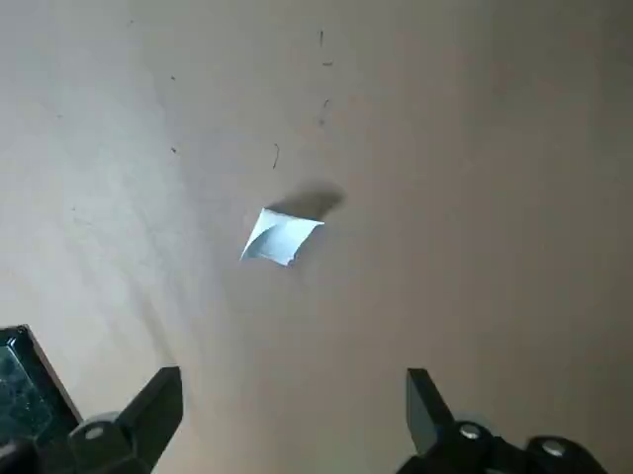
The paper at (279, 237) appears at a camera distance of 344 mm.
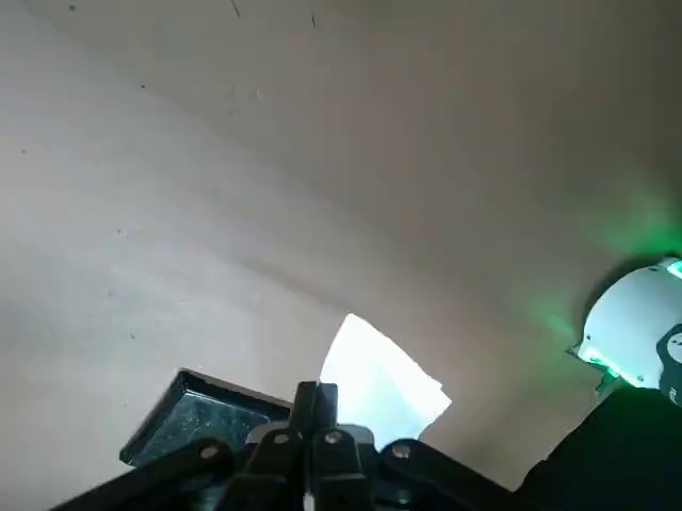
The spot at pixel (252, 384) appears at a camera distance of 456 mm.
